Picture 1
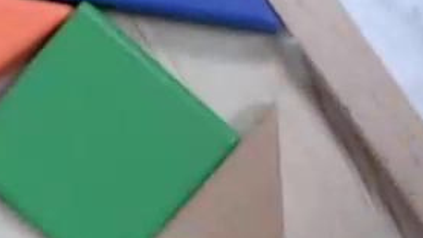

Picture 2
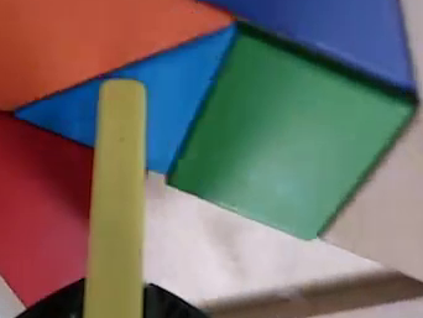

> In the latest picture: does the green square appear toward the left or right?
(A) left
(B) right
B
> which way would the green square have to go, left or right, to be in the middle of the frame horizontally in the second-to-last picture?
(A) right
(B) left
A
